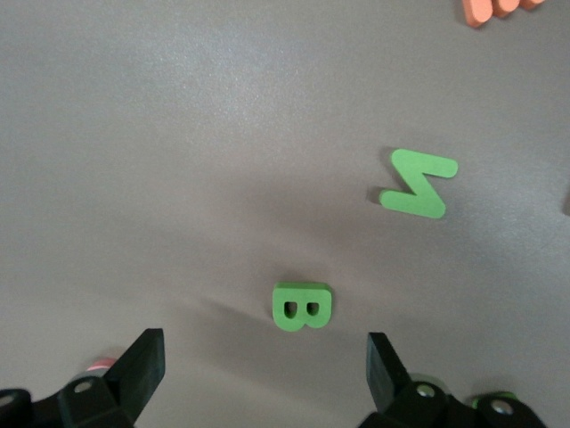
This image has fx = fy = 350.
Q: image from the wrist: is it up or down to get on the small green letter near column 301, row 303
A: Up
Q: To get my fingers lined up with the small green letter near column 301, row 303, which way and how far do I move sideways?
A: Right 0.017 m
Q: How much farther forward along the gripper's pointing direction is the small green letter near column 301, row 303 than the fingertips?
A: 0.019 m
